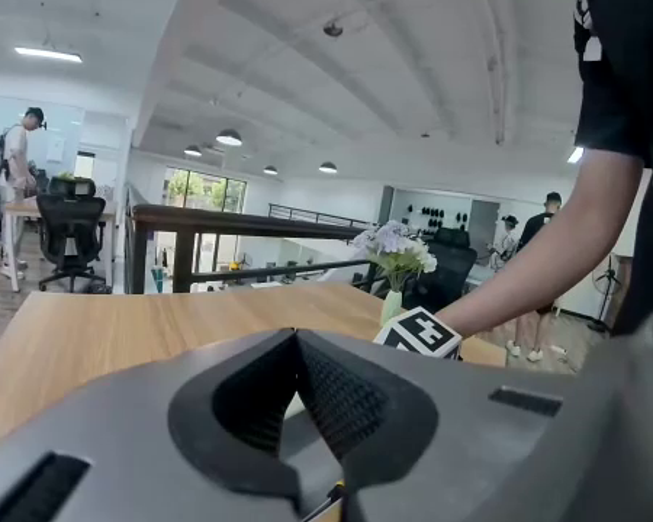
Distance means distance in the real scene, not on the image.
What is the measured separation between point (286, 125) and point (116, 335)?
6.87 meters

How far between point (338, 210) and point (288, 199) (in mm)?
1895

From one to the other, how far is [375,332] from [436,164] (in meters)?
6.74

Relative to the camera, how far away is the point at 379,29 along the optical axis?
6.217 feet

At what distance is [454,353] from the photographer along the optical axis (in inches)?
9.66

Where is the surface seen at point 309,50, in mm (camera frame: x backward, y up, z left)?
(-2684, 3532, 168)

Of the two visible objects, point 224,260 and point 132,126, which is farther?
point 224,260

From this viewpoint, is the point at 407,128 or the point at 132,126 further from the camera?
the point at 407,128

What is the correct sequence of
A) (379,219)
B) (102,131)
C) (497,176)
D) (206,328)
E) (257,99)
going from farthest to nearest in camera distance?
(379,219) → (497,176) → (257,99) → (102,131) → (206,328)

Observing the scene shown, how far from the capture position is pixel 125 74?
215.0 centimetres

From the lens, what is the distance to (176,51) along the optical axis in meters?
1.06

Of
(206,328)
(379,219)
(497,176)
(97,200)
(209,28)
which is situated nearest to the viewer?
(206,328)

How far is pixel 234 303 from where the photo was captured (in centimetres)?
66.4

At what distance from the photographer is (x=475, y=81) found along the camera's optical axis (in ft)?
9.02

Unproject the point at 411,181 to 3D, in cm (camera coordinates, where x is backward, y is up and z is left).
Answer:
(-632.4, 234.3, -265.1)

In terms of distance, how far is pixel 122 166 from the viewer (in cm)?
294.4

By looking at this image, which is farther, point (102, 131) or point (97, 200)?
point (102, 131)

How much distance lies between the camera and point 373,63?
2.93 meters

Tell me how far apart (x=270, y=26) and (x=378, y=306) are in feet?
12.87

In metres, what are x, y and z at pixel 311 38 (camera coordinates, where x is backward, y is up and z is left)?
(-2.420, 3.497, 0.121)

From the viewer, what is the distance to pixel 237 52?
262.7 cm

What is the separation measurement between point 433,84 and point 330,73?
196.5 cm

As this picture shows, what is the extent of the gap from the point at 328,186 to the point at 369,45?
5.03 metres
